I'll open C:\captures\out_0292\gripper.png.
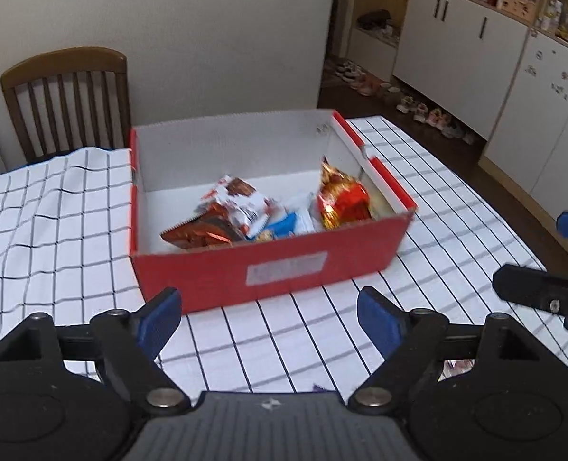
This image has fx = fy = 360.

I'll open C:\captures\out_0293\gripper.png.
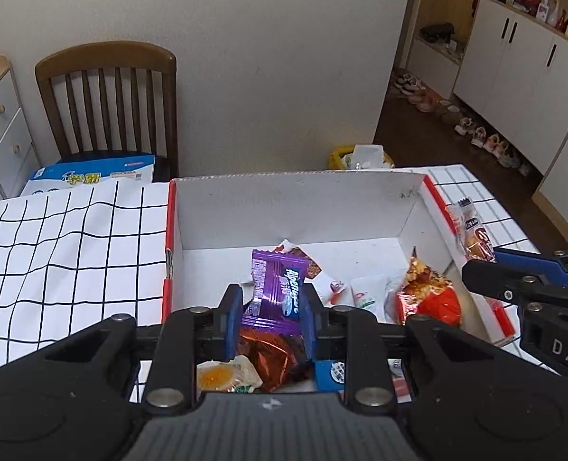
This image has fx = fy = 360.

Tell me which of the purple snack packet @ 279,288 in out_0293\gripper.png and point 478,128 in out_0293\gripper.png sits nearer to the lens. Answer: the purple snack packet @ 279,288 in out_0293\gripper.png
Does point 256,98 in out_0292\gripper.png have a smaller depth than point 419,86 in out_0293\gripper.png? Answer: yes
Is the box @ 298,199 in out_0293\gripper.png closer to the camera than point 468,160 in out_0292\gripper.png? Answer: yes
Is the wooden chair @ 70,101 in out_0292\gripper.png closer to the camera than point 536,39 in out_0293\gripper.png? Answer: yes
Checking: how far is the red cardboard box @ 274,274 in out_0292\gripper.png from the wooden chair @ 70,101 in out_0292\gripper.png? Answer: 39.7 in
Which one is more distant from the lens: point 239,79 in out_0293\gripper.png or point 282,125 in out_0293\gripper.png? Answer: point 282,125 in out_0293\gripper.png
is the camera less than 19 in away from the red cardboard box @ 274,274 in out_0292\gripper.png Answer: yes
